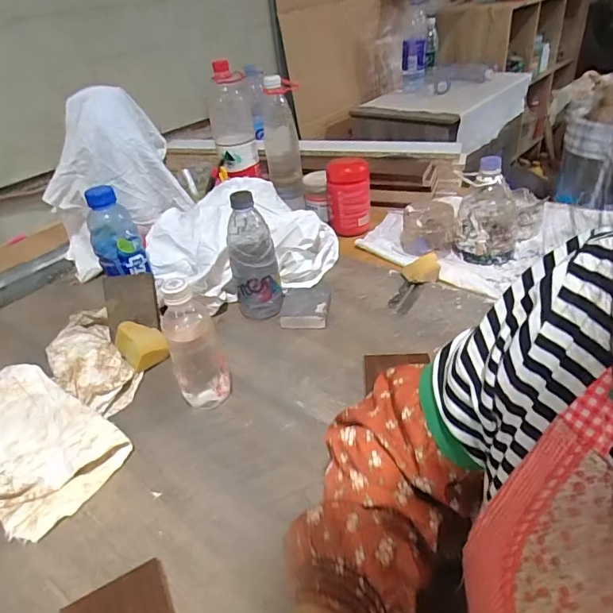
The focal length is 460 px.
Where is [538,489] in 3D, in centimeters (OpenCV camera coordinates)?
(12.0, 9.5, 24.0)

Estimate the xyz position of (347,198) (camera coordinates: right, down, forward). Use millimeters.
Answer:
(80, -211, 903)

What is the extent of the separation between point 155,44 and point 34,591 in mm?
974

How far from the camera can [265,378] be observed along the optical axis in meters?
0.618

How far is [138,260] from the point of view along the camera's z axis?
0.683 meters

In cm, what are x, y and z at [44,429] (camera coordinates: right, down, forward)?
(-29.3, 13.7, 51.9)

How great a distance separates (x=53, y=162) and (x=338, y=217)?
2.012ft

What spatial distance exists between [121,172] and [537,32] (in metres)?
2.437

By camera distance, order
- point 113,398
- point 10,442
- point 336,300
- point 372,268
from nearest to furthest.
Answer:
point 10,442
point 113,398
point 336,300
point 372,268

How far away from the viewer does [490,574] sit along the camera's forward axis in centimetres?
25.8

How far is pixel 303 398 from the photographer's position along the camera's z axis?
1.911 feet

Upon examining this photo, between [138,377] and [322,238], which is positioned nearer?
[138,377]

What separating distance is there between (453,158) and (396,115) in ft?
1.947

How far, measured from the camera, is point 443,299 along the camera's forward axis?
725mm

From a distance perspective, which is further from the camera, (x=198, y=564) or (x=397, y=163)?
(x=397, y=163)

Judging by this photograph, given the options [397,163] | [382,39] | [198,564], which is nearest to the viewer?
[198,564]

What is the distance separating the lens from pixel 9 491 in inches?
18.77

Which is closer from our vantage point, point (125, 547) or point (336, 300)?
point (125, 547)

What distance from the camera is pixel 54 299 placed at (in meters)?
0.800

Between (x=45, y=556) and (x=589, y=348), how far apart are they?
0.486 metres

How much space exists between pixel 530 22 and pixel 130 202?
7.596 feet

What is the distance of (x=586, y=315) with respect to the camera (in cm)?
24.3

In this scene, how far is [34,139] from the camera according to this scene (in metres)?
0.912
